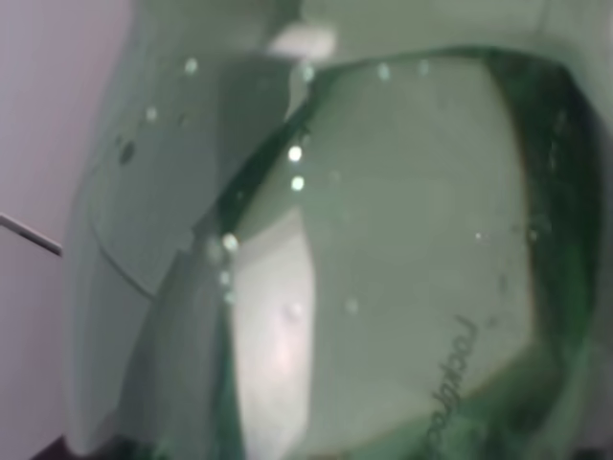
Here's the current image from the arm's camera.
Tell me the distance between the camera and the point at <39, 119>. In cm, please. 37.7
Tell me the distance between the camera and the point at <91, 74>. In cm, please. 37.7
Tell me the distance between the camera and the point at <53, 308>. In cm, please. 38.7
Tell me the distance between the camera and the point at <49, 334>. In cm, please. 39.0
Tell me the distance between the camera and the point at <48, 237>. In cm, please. 37.9
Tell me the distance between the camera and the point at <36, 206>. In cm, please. 37.8
